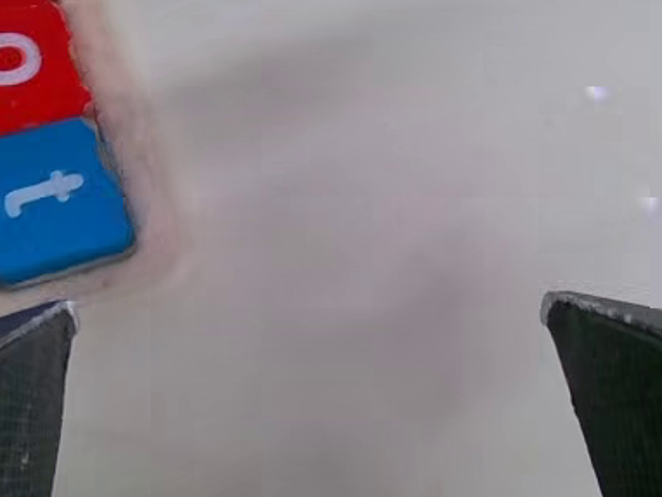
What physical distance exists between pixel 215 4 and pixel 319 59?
30 mm

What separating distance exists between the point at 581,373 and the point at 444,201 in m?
0.075

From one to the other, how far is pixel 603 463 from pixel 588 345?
0.050ft

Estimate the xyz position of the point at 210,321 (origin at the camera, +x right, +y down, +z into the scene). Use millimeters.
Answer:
(-26, 16, 145)

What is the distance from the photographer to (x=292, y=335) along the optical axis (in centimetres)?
14.7

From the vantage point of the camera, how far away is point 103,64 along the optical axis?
0.158 metres

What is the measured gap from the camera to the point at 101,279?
14.2 centimetres

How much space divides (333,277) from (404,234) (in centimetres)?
2.0

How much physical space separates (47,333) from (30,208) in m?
0.064

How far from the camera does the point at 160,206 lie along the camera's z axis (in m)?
0.151

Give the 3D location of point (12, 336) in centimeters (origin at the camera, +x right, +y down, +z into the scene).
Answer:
(-3.6, 1.0, 7.4)

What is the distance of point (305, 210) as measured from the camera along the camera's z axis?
15.8 centimetres

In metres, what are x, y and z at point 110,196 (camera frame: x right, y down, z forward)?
(-0.047, -0.011, 0.142)

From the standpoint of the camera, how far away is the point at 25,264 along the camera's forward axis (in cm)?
13.4

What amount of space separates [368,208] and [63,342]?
88 millimetres

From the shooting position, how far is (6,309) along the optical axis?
13.4 cm

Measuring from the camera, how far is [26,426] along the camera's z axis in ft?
0.246

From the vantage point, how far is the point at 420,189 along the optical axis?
0.166 m
